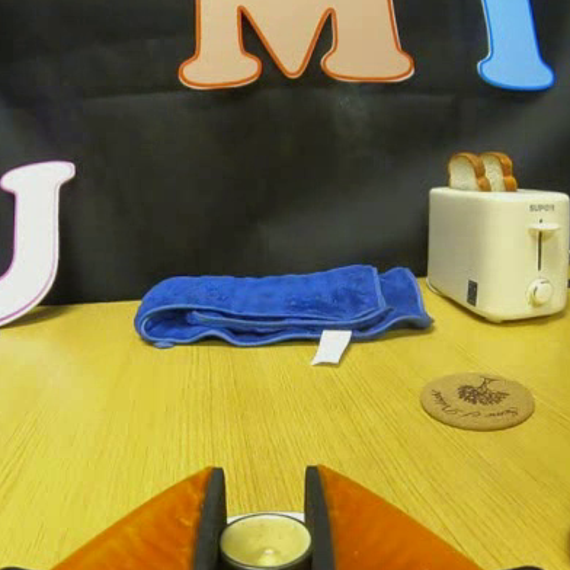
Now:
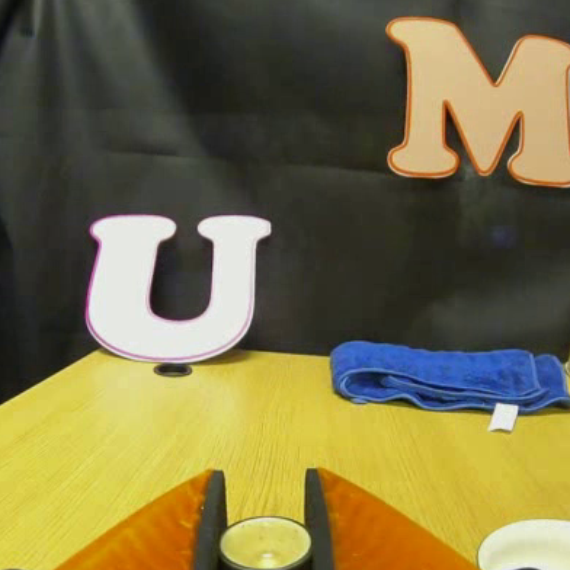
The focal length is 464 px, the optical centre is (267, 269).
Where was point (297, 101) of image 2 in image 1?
[83, 34]
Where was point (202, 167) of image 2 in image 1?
[0, 120]
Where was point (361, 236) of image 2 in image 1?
[164, 164]
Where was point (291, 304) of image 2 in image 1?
[104, 247]
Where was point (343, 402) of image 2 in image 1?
[148, 348]
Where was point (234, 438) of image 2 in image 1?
[6, 402]
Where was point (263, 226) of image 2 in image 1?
[67, 169]
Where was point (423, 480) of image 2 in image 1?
[205, 434]
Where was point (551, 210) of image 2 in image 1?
[382, 108]
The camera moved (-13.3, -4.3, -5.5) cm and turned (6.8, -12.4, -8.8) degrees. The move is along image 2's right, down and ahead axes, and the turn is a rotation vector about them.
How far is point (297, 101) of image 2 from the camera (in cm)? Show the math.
Same point in image 1: (83, 34)
Lens distortion: too large to triangulate
Depth by eye ≈ 72.5 cm
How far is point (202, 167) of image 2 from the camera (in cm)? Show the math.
Same point in image 1: (0, 120)
Lens distortion: too large to triangulate
Depth by eye ≈ 77.1 cm
